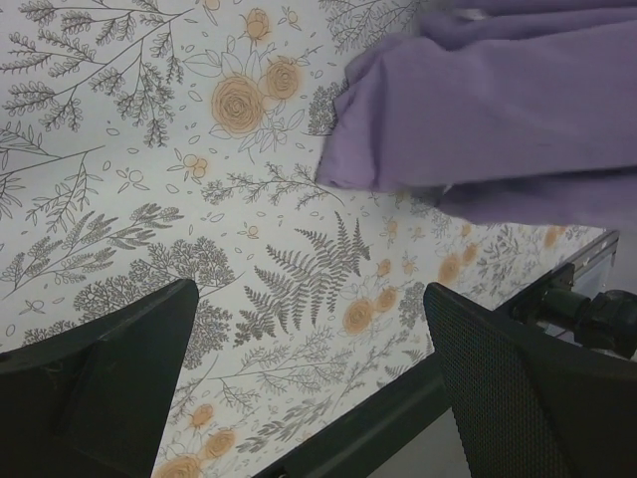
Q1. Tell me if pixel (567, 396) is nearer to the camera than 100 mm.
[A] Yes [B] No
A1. A

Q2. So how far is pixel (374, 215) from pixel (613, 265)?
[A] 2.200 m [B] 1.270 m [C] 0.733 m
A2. C

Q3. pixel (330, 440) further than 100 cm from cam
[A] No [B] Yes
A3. A

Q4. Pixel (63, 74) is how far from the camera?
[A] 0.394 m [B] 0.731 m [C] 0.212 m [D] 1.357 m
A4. C

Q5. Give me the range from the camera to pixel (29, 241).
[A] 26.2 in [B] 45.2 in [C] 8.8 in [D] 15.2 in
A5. C

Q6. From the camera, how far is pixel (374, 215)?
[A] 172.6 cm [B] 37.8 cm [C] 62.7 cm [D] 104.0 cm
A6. B

